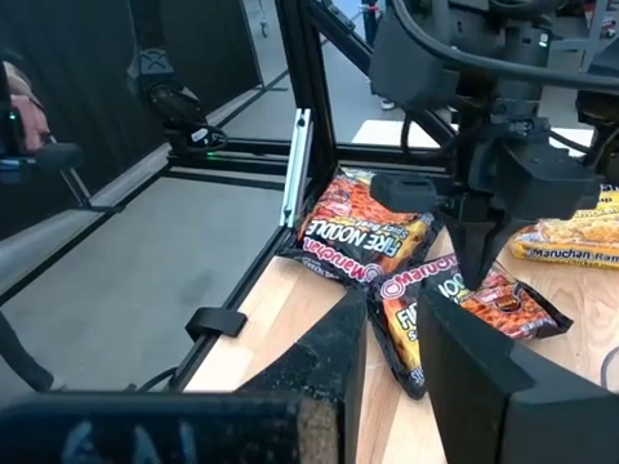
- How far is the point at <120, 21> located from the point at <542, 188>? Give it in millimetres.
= 2637
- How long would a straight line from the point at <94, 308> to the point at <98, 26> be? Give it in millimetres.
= 1491
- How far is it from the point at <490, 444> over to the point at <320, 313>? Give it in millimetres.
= 359
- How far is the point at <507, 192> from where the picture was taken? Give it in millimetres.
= 272
